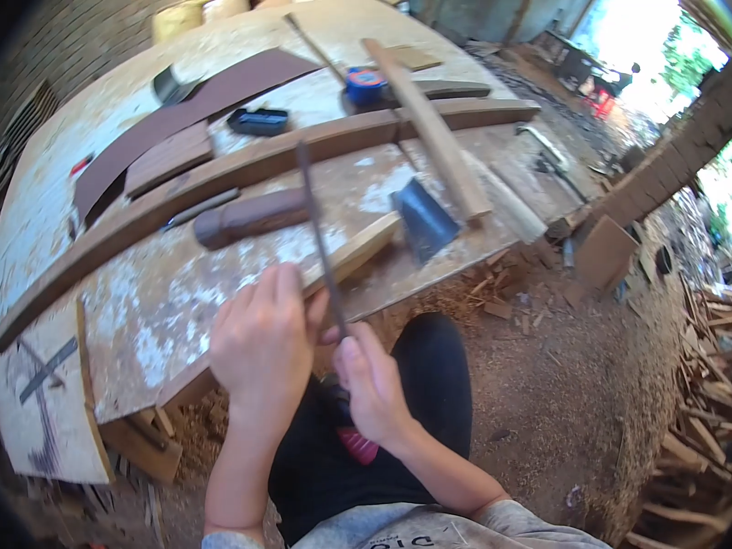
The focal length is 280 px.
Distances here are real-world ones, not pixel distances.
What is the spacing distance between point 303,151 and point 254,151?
0.223ft

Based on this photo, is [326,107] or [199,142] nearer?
[199,142]

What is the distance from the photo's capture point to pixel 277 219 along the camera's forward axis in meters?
0.324

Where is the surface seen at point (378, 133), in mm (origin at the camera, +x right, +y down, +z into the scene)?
(17, -214, 391)

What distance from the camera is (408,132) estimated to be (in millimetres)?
412

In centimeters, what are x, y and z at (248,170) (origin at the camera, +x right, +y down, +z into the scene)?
(-15.9, -13.8, 33.5)

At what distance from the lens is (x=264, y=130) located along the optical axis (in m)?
0.400

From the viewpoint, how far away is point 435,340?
1.646 feet

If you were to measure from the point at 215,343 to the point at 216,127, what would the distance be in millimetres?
393

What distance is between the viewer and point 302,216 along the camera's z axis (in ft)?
1.137

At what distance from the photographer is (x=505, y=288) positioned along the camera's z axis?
1135mm

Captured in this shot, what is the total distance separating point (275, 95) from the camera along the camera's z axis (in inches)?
17.34

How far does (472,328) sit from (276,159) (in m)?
1.013

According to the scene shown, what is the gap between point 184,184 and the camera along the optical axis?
297 millimetres

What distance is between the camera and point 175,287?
297 millimetres

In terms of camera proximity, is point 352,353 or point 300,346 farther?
point 352,353

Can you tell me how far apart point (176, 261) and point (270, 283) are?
0.658 ft

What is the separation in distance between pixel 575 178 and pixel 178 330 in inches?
29.11

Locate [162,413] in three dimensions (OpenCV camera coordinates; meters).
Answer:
(-0.804, 0.535, 0.785)

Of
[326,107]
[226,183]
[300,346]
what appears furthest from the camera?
[326,107]

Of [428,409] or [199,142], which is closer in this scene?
[199,142]

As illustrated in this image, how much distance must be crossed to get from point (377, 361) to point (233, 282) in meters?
0.190

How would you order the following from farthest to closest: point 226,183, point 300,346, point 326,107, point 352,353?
point 326,107 → point 226,183 → point 352,353 → point 300,346
